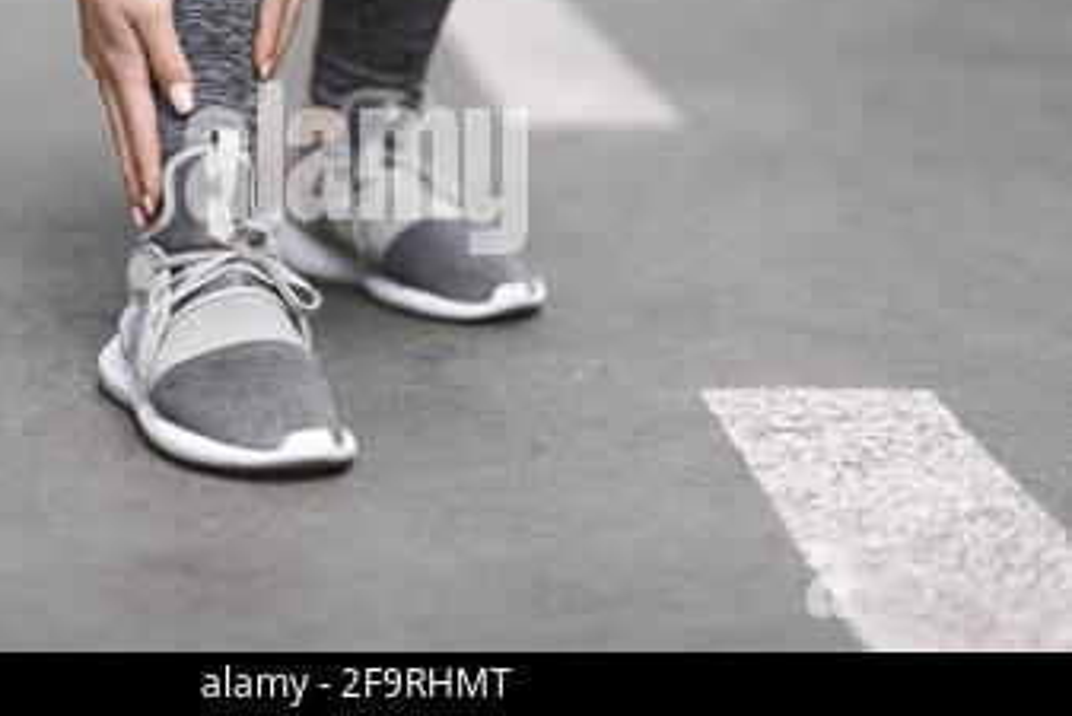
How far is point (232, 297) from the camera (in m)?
2.263
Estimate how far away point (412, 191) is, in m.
2.554
